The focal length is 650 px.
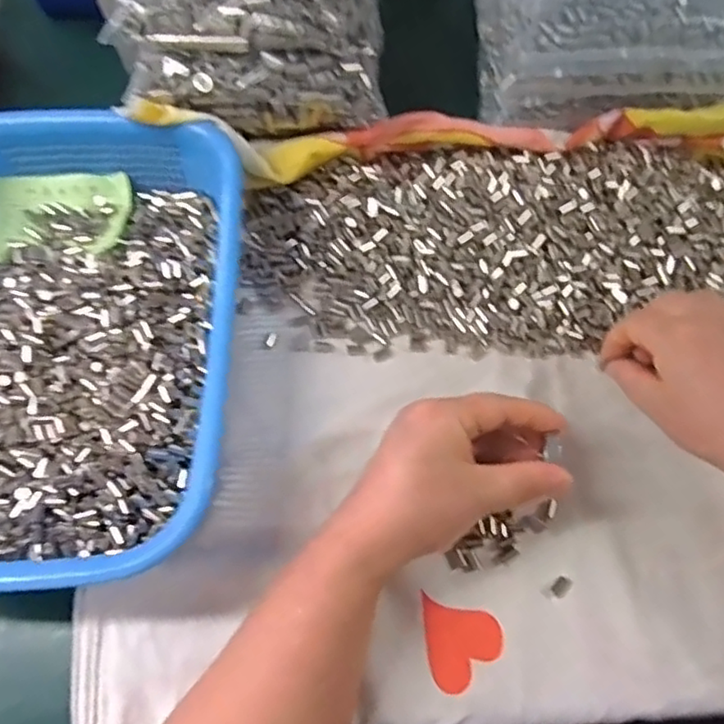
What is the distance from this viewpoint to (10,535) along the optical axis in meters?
0.344

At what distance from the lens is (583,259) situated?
1.428ft

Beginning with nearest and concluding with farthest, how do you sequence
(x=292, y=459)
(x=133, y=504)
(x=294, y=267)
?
(x=133, y=504) → (x=292, y=459) → (x=294, y=267)

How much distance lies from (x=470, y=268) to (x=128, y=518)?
0.856ft

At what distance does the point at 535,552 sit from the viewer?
0.373 metres

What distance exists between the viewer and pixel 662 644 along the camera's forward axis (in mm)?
353

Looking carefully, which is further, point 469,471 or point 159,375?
point 159,375

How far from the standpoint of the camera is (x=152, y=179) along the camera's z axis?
45.3 centimetres

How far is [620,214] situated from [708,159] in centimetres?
10.0

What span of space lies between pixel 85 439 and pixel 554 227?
0.325 meters

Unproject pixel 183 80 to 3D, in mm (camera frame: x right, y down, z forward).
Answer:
(-112, -176, 400)

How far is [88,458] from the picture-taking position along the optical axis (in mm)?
357

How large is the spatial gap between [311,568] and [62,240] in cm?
27.5

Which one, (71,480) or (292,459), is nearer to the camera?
(71,480)

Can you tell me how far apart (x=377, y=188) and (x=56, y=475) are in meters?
0.271

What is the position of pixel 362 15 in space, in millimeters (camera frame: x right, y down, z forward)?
(0, -229, 421)

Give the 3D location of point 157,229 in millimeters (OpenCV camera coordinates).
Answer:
(-140, -90, 440)

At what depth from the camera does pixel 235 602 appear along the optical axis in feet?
1.163

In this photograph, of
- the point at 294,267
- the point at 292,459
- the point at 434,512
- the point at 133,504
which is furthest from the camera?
the point at 294,267

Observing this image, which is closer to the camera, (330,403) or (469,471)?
(469,471)

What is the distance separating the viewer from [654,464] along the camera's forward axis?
1.276ft

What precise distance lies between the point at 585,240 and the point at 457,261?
3.45 inches

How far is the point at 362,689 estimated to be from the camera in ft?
1.123
